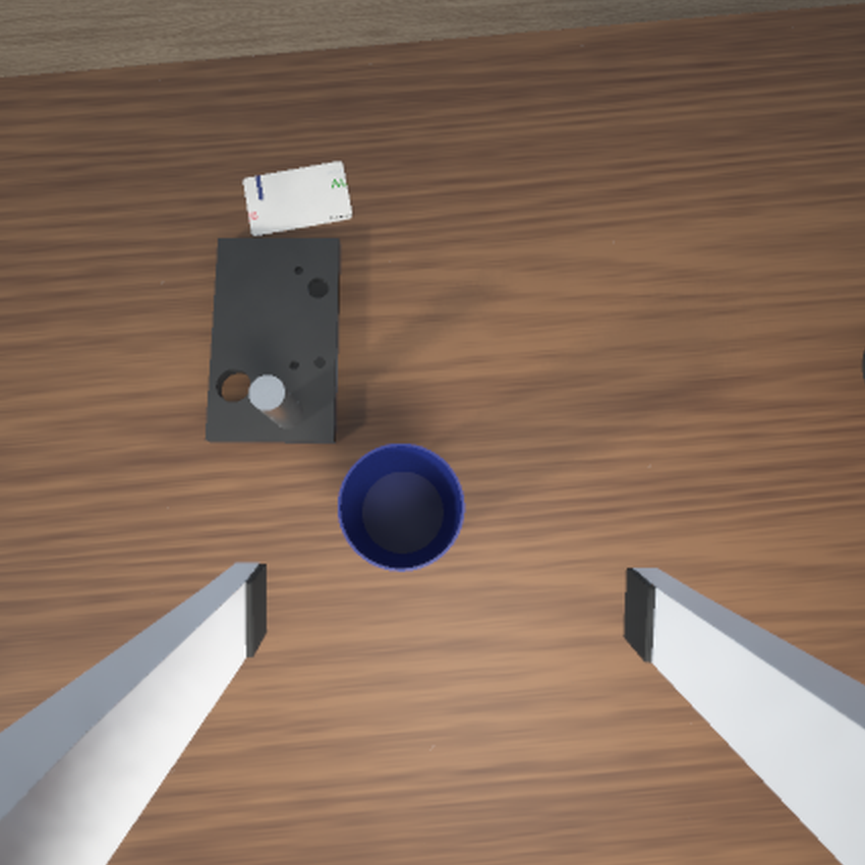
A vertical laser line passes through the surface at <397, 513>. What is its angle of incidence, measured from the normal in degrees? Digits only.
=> 0
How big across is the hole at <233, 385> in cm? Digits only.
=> 3
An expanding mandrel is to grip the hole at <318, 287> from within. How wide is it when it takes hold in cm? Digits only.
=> 2
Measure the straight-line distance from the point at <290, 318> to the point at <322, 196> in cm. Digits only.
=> 12
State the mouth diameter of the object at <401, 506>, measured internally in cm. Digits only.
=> 7
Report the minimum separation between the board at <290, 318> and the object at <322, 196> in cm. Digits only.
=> 1
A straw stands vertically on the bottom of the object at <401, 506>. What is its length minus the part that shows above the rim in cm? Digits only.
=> 10
